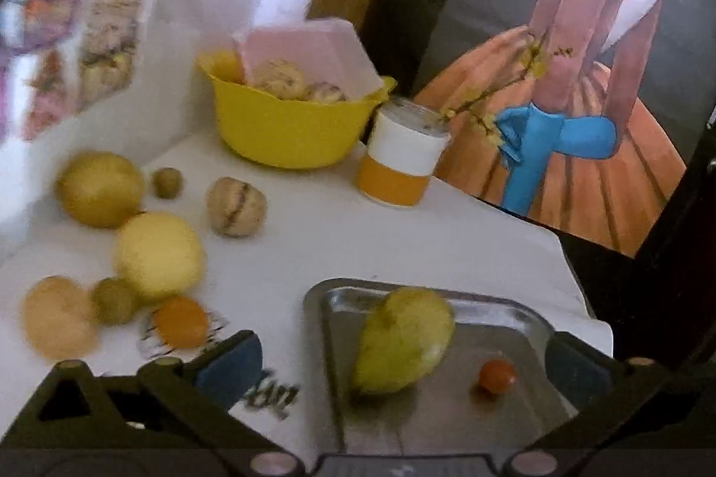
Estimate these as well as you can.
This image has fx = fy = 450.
Operator: Is the pear too wide for a 2cm grip? True or false?
Robot: true
Operator: To bring the pear over to the tray at pixel (460, 417), does the robot need to move it down or up in the image?
Robot: down
